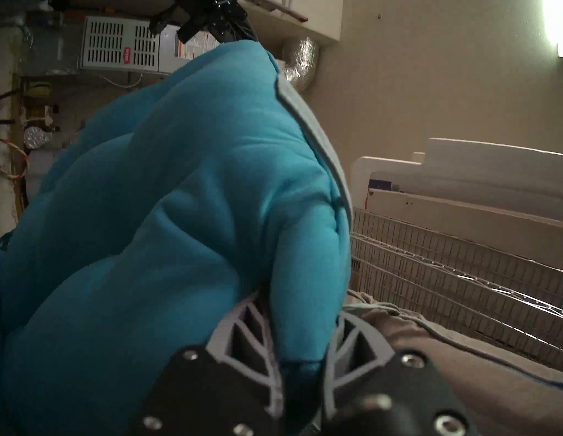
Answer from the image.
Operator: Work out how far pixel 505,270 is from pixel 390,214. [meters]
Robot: ~0.346m
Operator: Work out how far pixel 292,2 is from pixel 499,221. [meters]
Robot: ~2.407m
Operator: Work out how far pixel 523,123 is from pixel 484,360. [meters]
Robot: ~1.812m
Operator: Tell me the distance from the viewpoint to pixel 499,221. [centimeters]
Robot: ~53.8cm
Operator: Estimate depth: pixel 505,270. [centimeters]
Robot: ~52.2cm
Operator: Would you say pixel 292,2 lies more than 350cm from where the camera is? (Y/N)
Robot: N
